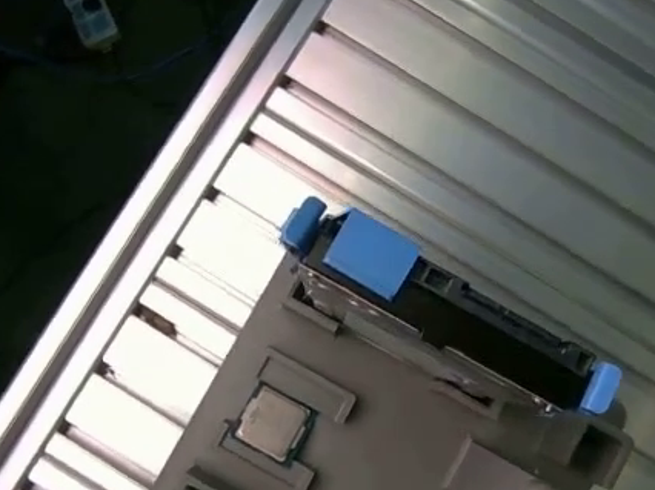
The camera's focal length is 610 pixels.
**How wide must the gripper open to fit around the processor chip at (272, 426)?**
3.4 centimeters

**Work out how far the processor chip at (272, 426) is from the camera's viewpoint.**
33.2 centimeters

